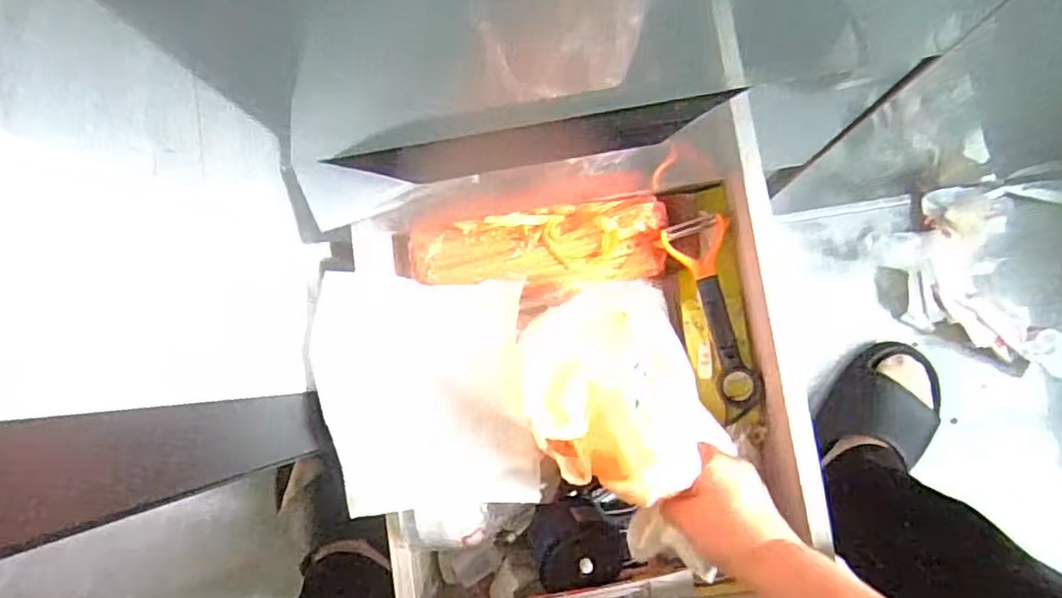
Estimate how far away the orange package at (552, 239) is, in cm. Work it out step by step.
Endpoints: (407, 246), (667, 226)
Real size ~ 26.2 cm
Size in pixels = sqrt((667 - 407)**2 + (246 - 226)**2) = 261 px
Focal length ~ 640 px
Distance from the camera = focal length * real size / size in pixels = 640 * 26.2 / 261 = 64.2 cm
